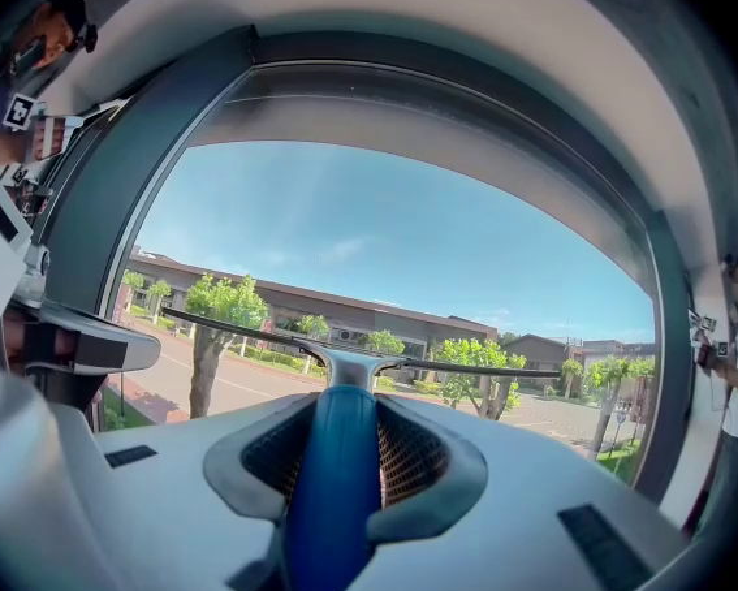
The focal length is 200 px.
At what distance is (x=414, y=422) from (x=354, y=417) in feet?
0.09

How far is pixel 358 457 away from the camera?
6.8 centimetres

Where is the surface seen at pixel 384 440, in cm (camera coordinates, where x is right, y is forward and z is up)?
(0.9, 8.7, -7.5)

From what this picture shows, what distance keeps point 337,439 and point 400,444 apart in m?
0.03

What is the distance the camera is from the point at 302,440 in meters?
0.08

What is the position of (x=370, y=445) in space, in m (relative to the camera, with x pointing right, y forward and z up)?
(0.002, 0.073, -0.066)

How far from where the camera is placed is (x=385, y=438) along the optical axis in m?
0.09

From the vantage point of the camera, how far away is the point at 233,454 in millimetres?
42

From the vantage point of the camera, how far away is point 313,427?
0.08m

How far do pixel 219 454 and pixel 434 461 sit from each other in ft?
0.24

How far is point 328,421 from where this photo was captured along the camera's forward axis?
7.9 centimetres

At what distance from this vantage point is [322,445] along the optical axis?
0.230 ft

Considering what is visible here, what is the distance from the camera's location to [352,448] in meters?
0.07

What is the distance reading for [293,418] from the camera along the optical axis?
0.234ft

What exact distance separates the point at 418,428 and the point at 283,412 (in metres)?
0.06

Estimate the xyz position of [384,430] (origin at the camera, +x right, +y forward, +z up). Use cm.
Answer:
(0.9, 8.8, -6.9)

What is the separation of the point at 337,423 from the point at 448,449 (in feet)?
0.16
